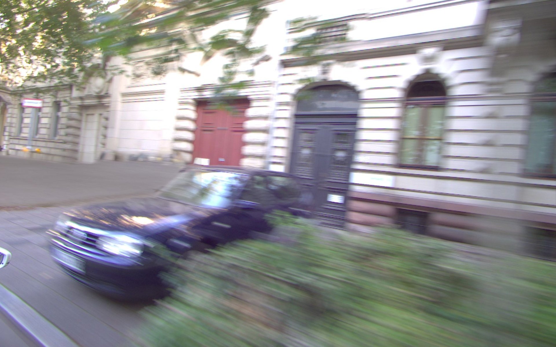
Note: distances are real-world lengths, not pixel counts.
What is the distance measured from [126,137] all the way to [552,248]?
47.7 ft

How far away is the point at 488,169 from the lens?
241 inches

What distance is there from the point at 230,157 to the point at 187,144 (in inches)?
79.1

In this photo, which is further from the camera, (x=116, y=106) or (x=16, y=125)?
(x=16, y=125)

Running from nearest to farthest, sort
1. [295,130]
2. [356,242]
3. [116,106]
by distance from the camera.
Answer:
[356,242] < [295,130] < [116,106]

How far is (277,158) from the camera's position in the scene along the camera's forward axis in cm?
884

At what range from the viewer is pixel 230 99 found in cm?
402

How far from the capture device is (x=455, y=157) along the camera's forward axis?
6476 mm

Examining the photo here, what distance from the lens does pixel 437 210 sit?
21.7 feet

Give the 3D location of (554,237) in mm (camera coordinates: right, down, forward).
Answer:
(5618, 1105, 5836)

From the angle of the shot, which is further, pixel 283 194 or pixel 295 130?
pixel 295 130

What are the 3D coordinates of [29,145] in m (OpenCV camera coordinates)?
(-15.52, -2.12, 17.76)

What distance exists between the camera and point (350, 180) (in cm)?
799

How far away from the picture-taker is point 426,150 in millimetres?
7285

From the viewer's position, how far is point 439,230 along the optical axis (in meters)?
6.47

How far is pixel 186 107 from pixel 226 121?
1.84 metres

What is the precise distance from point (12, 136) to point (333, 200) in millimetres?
22681

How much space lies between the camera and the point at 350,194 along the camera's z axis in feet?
26.1

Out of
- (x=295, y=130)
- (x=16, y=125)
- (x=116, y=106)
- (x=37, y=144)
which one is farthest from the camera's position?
(x=16, y=125)

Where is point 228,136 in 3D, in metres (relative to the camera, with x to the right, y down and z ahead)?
(-1.84, -1.56, 10.25)

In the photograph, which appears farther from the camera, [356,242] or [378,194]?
[378,194]

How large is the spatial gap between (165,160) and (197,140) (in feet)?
4.70

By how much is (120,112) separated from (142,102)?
155 cm
